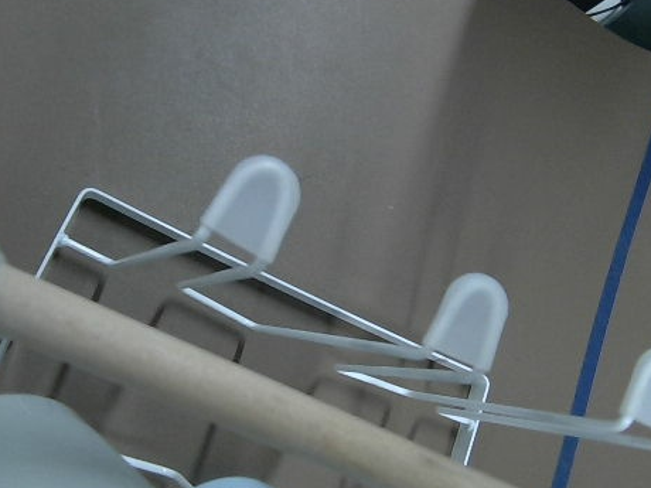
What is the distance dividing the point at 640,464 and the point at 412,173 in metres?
0.219

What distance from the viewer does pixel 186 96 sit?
32.7cm

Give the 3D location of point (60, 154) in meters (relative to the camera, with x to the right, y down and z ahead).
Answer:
(-0.123, -0.042, 0.299)

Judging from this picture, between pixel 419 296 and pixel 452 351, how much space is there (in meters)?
0.178

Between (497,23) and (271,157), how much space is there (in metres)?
0.172

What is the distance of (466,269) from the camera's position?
1.217ft

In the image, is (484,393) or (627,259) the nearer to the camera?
(484,393)

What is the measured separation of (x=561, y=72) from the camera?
0.418 m

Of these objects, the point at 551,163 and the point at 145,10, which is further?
the point at 551,163

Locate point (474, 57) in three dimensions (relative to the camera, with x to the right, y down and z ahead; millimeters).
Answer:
(87, -110, 396)

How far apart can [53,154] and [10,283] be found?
0.190 meters

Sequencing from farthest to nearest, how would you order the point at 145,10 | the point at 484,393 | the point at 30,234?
the point at 484,393
the point at 145,10
the point at 30,234

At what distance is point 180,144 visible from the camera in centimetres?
32.2

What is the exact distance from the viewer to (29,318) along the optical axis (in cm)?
12.6

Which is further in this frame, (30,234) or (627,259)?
(627,259)

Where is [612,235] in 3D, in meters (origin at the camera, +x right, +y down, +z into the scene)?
(0.174, -0.005, 0.413)

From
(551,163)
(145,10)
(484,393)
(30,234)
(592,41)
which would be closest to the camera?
(30,234)

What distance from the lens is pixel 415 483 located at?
0.489 feet

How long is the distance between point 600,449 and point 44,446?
324 mm

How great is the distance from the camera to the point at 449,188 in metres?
0.375

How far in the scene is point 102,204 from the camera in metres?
0.302

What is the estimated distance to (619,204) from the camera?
419mm

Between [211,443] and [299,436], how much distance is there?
0.573ft
